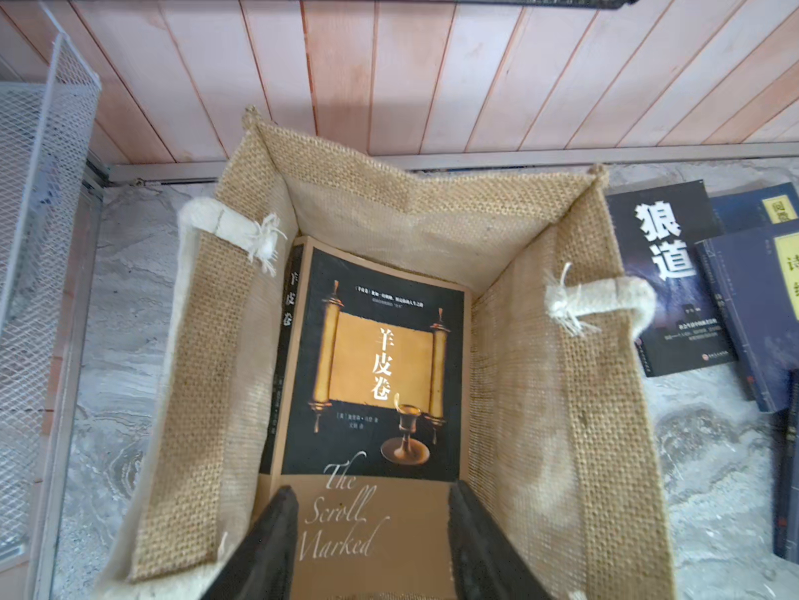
The canvas bag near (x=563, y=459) is located 11.8 cm from the end effector's fingertips.
Counting only the direction the gripper points, the brown-and-black book is ahead of the jaw tips by 9.6 cm.
In the left-right direction, the brown-and-black book is displaced from the claw by 0.4 cm to the left.
